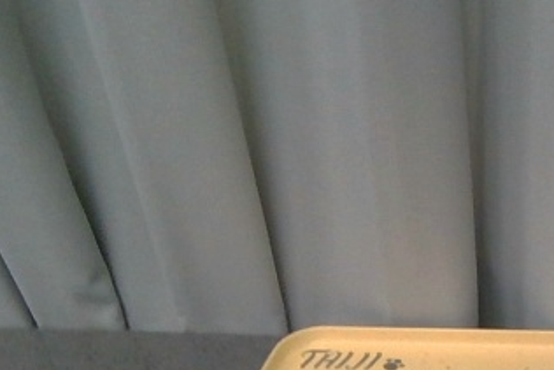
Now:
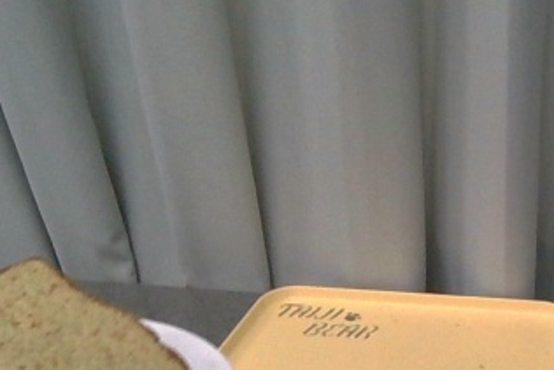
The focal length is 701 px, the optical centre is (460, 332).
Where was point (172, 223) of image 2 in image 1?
[162, 259]
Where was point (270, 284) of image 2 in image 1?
[288, 325]
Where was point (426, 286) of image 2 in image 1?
[480, 319]
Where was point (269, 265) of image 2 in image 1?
[284, 301]
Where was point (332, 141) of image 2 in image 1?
[358, 147]
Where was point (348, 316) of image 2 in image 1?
[387, 364]
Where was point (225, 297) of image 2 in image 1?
[232, 343]
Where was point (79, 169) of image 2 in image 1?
[42, 198]
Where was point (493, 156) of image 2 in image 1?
out of view
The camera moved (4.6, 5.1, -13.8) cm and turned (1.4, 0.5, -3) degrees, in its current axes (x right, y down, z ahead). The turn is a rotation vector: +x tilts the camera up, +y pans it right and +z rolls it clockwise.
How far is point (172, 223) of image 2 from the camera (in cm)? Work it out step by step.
Match in image 1: (162, 259)
Lens distortion: small
Without the rotation = (162, 259) rotated by (-1.4, -0.5, 3) degrees = (159, 260)
Parallax in y = 260 - 223 = 37 px
Pixels from centre = 260 - 332 = -72 px
Depth = (focal length * move down - pixels from centre * move ahead) / parallax = (701 * 5.1 - (-72) * (-13.8)) / 37 = (3575.1 - 993.6) / 37 = 2581.5 / 37 = 69.8 cm
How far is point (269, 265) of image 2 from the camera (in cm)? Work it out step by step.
Match in image 1: (284, 301)
Lens distortion: small
Without the rotation = (284, 301) rotated by (-1.4, -0.5, 3) degrees = (279, 309)
Parallax in y = 309 - 265 = 44 px
Pixels from centre = 309 - 332 = -23 px
Depth = (focal length * move down - pixels from centre * move ahead) / parallax = (701 * 5.1 - (-23) * (-13.8)) / 44 = (3575.1 - 317.4) / 44 = 3257.7 / 44 = 74.0 cm
